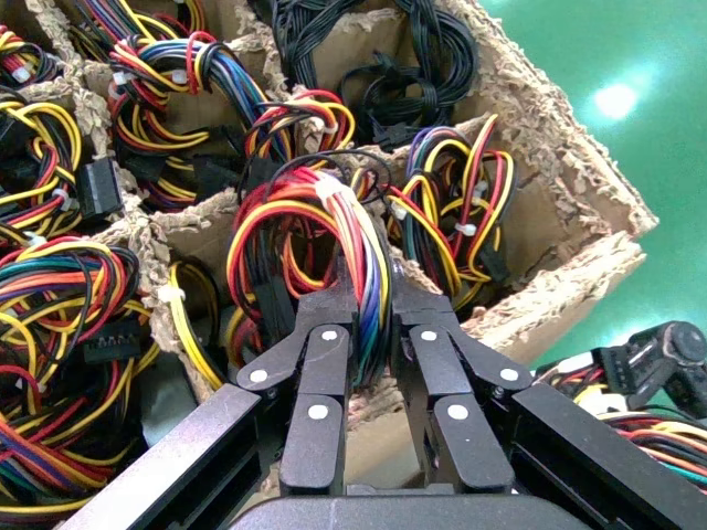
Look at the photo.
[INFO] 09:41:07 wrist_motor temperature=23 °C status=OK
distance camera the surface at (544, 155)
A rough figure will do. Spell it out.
Twenty-four centimetres
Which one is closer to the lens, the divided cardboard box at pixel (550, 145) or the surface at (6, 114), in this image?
The surface at (6, 114)
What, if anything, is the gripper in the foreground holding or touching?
A bundle of multicoloured wires
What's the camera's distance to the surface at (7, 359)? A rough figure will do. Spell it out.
Sixteen centimetres
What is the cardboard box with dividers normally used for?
It is normally used for storing or transporting items in separate compartments.
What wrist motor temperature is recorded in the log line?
23 °C
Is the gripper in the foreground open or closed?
The gripper is closed.
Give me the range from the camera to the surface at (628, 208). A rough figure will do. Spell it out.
Twenty-two centimetres
